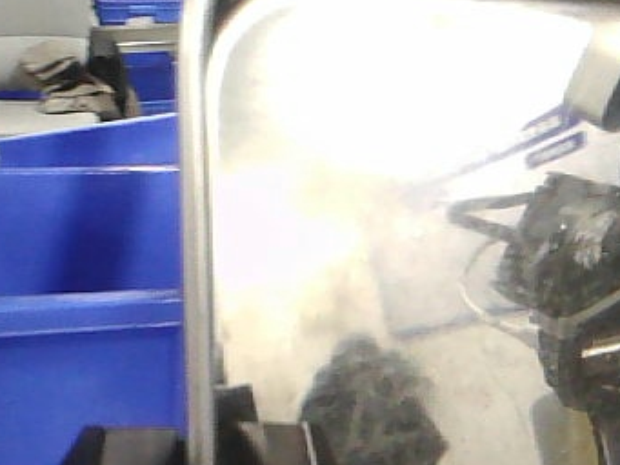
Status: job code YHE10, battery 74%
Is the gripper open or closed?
Hard to tell from this view
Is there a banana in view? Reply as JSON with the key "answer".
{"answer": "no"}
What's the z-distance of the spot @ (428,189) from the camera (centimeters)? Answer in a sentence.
That's 17.5 centimeters.
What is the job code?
The job code is YHE10.
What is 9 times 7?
9 times 7 is 63.
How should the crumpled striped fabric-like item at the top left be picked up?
Pinch a raised fold gently and lift it slowly so it doesn't snag on anything nearby.
